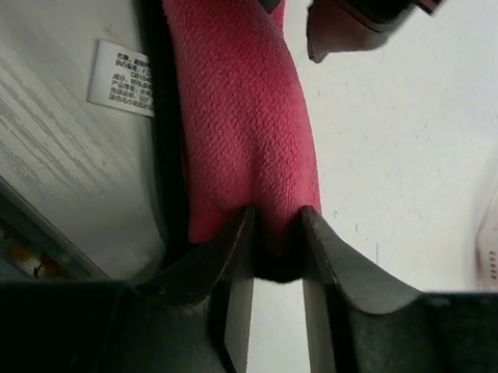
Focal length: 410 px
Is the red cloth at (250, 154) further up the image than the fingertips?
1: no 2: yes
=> 2
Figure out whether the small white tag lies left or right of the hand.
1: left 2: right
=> 1
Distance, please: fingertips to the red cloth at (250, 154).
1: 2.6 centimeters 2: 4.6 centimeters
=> 1
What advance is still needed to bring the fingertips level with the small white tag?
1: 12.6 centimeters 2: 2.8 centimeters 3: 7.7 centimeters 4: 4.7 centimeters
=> 2
